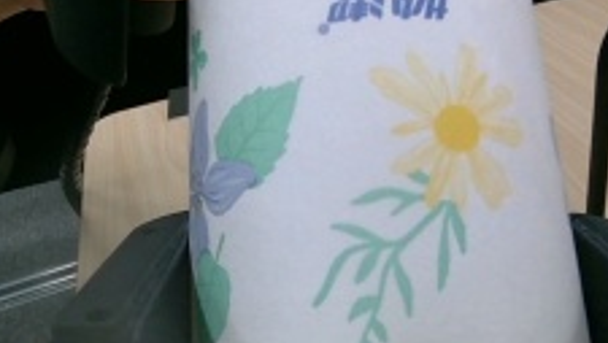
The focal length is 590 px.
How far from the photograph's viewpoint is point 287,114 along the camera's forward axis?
6.4cm

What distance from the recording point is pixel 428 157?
0.060 meters

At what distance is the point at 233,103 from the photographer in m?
0.069

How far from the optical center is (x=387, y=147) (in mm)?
61

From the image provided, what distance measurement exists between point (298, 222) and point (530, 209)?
2.5cm

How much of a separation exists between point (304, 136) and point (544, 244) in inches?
1.14

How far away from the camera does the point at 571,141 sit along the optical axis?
0.338 meters

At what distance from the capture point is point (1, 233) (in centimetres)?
159.6

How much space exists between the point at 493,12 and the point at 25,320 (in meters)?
1.427

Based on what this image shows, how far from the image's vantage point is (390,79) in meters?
0.062

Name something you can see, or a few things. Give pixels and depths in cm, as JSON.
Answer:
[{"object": "cup", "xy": [368, 163], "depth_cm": 6.0}]

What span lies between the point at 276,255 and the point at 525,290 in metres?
0.027

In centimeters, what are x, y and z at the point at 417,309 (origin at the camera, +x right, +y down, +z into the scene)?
(1.1, 1.4, 5.7)

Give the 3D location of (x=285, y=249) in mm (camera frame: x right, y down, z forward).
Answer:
(-2, 8, 61)

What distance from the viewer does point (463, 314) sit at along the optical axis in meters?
0.057
